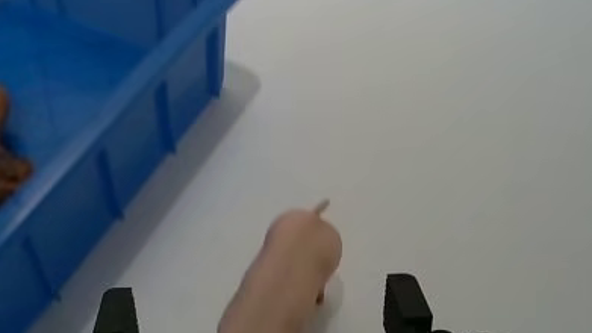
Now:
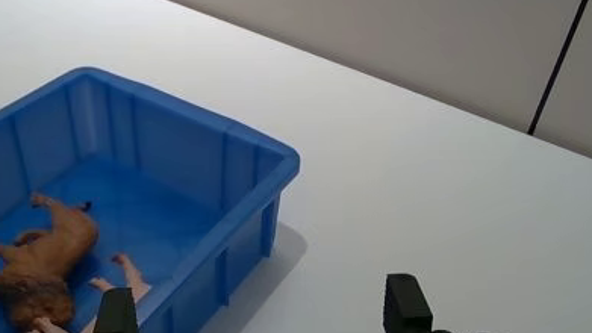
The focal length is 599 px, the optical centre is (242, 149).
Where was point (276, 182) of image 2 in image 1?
[216, 5]
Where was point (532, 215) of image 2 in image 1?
[502, 34]
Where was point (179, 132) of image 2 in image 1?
out of view
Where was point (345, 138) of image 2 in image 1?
out of view
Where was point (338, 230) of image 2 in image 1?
[293, 64]
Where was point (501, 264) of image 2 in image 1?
[471, 86]
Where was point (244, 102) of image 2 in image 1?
out of view
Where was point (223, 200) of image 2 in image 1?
[161, 39]
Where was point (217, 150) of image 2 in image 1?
out of view
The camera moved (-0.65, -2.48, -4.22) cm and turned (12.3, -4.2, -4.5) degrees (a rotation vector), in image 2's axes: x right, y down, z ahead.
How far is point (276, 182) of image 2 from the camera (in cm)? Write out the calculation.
Same point in image 1: (216, 5)
Lens distortion: small
Without the rotation = (216, 5) rotated by (-12.3, 4.2, 4.5) degrees = (266, 136)
Parallax in y = 136 - 182 = -46 px
Pixels from centre = 136 - 149 = -13 px
Depth = (focal length * move down - pixels from centre * move ahead) / parallax = (599 * (-2.48) - (-13) * (-4.22)) / (-46) = (-1485.52 - 54.86) / (-46) = -1540.38 / (-46) = 33.5 cm
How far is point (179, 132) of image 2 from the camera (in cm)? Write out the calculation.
Same point in image 1: out of view, so can't triangulate
Depth by eye: about 38.8 cm
